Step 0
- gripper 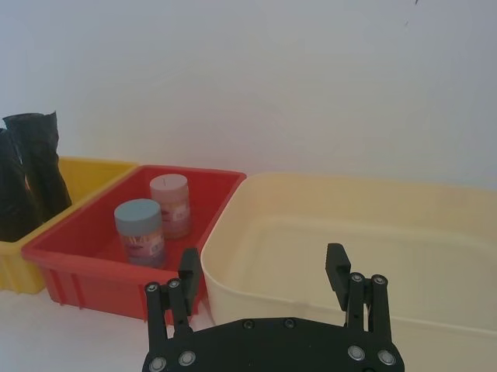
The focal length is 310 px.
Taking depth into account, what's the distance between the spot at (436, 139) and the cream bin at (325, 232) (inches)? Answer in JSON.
{"answer_in": 8.2}

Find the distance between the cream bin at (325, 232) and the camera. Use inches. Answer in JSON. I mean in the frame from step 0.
{"answer_in": 17.1}

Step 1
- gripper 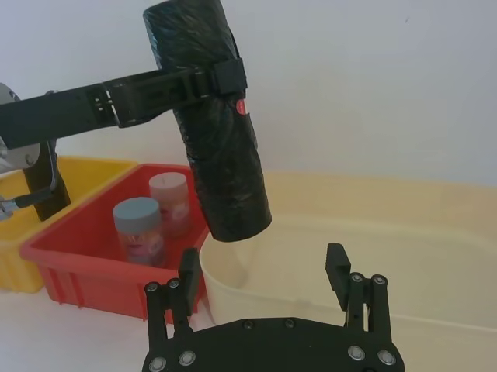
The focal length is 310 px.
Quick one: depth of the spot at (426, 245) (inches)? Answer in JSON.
{"answer_in": 15.8}

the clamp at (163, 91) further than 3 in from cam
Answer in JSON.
{"answer": true}

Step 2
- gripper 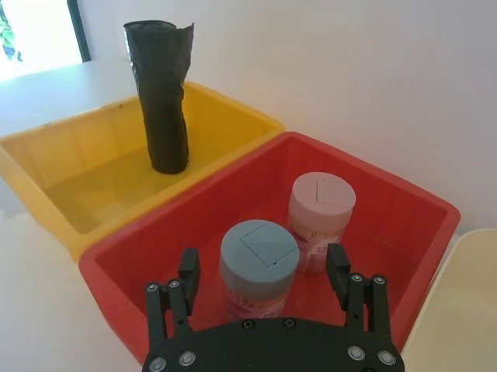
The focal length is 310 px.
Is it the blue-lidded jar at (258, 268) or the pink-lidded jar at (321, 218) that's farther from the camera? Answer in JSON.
{"answer": "pink-lidded jar"}

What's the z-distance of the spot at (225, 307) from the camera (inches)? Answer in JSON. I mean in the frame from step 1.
{"answer_in": 8.8}

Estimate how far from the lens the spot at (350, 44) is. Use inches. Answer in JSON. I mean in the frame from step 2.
{"answer_in": 11.8}

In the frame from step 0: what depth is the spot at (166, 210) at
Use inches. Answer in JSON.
{"answer_in": 15.4}

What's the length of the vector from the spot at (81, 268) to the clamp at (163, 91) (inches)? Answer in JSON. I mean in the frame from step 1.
{"answer_in": 7.5}

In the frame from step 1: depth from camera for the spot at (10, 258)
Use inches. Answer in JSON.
{"answer_in": 11.9}

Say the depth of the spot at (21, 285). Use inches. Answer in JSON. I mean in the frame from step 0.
{"answer_in": 12.8}

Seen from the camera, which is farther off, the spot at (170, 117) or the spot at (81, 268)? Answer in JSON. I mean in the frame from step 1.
{"answer": "spot at (170, 117)"}

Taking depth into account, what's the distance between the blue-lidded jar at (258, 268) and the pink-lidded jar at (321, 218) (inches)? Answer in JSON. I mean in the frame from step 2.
{"answer_in": 2.7}

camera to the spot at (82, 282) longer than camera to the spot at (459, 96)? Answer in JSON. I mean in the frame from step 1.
{"answer": false}

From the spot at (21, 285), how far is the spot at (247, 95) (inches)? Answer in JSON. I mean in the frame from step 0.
{"answer_in": 14.6}

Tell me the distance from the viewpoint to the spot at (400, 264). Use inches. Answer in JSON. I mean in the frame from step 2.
{"answer_in": 10.8}

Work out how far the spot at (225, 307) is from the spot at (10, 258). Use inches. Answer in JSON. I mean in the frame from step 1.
{"answer_in": 9.3}

